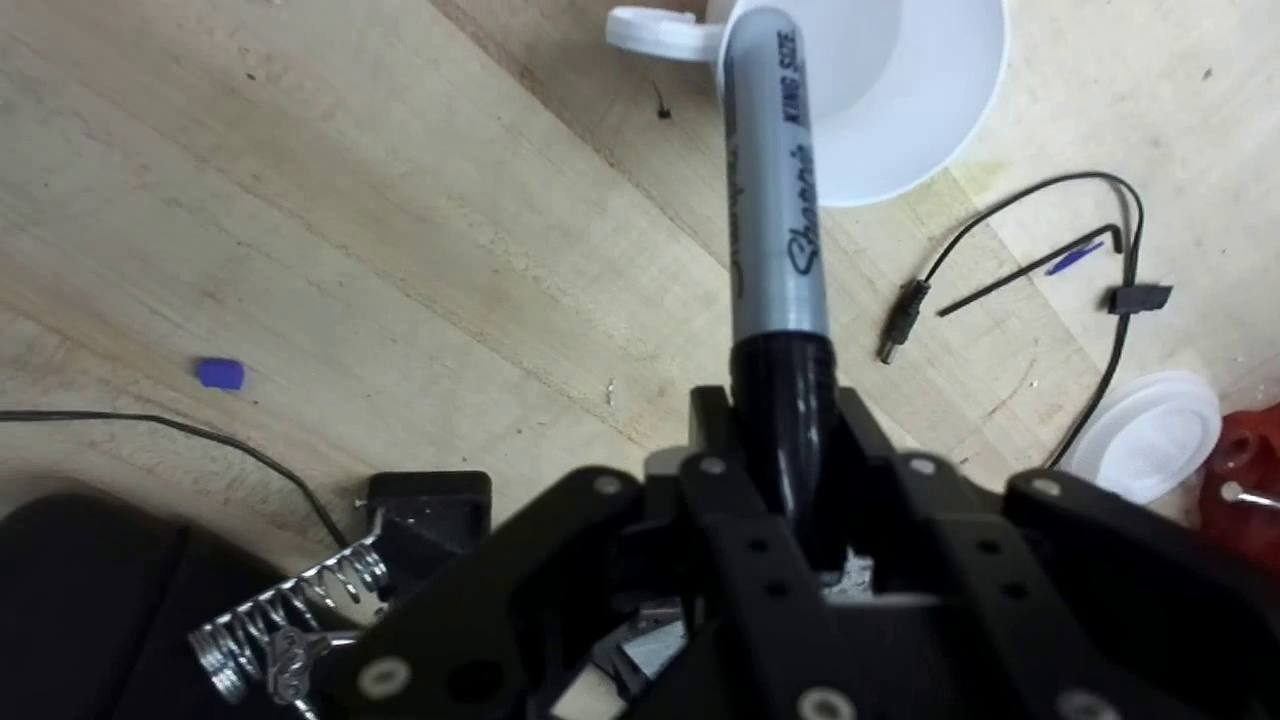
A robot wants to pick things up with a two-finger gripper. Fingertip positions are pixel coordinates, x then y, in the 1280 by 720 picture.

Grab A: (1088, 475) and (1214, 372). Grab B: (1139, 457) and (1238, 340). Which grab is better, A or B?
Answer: A

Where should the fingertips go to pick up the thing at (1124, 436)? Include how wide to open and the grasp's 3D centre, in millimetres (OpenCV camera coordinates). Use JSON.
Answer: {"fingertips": [[1083, 478], [1220, 368]], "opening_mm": 90, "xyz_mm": [280, 35, 408]}

